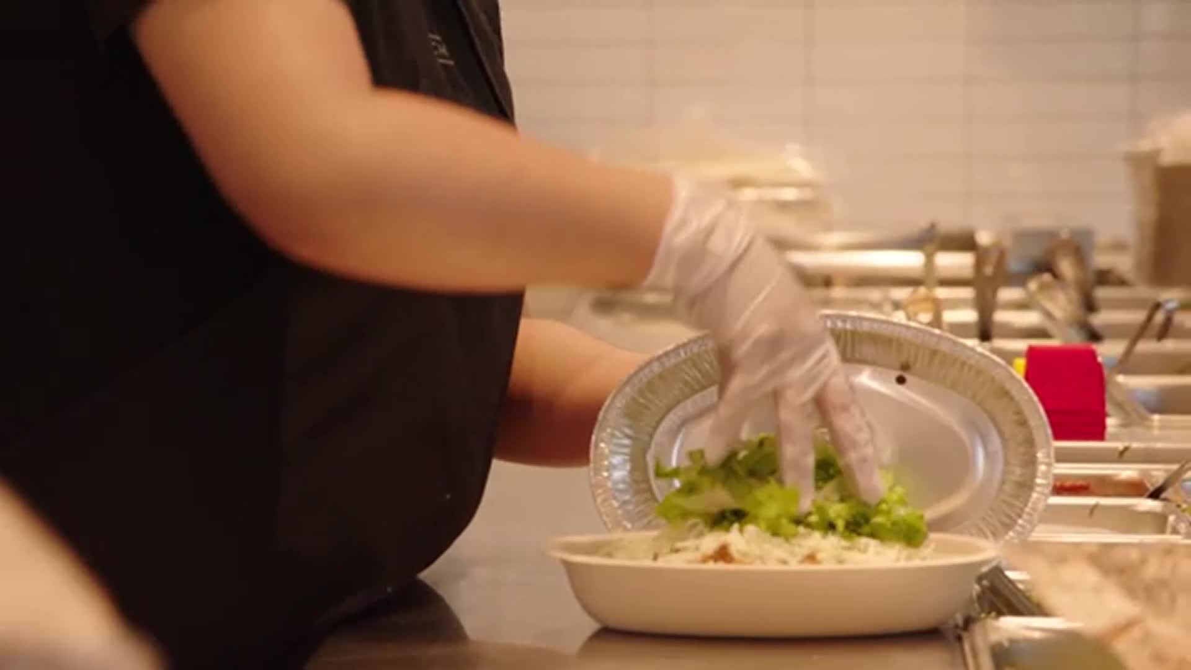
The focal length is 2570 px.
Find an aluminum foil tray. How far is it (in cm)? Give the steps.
Position in the image: (902, 398)
Edge pixels: (598, 420), (1048, 430)
Apparent size = sqrt((1048 - 598)^2 + (430 - 420)^2) = 450 px
Real size ≈ 24.8 cm
Distance from the camera = focal length * real size / apparent size = 2570 * 24.8 / 450 = 141.6 cm
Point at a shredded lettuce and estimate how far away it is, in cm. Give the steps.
Position in the image: (779, 502)
Edge pixels: (655, 473), (924, 518)
Apparent size = sqrt((924 - 655)^2 + (518 - 473)^2) = 273 px
Real size ≈ 13.6 cm
Distance from the camera = focal length * real size / apparent size = 2570 * 13.6 / 273 = 128.0 cm
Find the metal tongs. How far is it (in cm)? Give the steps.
Position in the image: (1126, 355)
Edge pixels: (1118, 412), (1160, 301)
Apparent size = sqrt((1160 - 1118)^2 + (412 - 301)^2) = 119 px
Real size ≈ 9.2 cm
Distance from the camera = focal length * real size / apparent size = 2570 * 9.2 / 119 = 198.7 cm
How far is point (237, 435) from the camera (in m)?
1.251
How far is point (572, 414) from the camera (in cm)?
151.1
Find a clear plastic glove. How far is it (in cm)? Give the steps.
Position in the image: (760, 337)
Edge pixels: (674, 182), (867, 500)
Apparent size = sqrt((867 - 674)^2 + (500 - 182)^2) = 372 px
Real size ≈ 17.6 cm
Distance from the camera = focal length * real size / apparent size = 2570 * 17.6 / 372 = 121.6 cm
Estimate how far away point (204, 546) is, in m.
1.246
